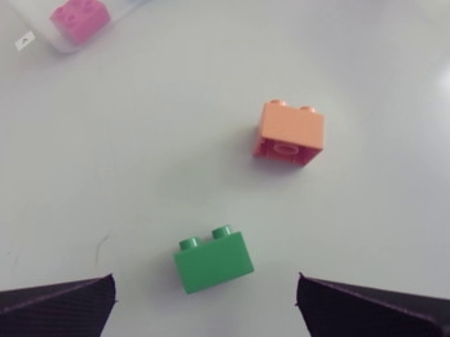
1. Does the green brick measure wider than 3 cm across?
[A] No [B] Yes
A
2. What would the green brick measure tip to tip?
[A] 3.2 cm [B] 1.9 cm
A
